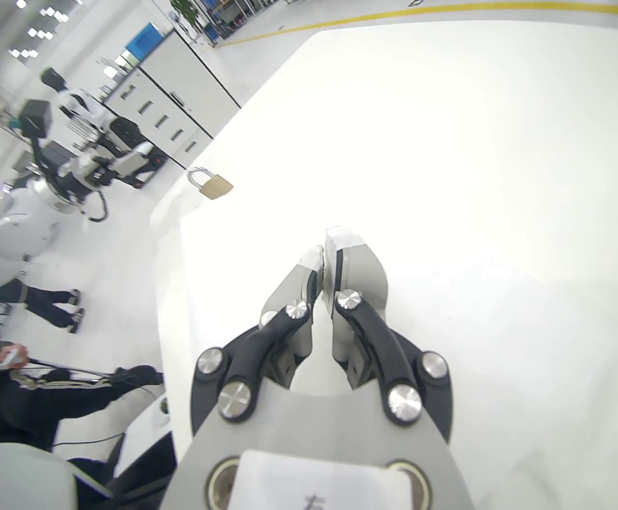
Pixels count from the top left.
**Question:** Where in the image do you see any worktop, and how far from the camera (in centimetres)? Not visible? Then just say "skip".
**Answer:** (434,120), 22.9 cm

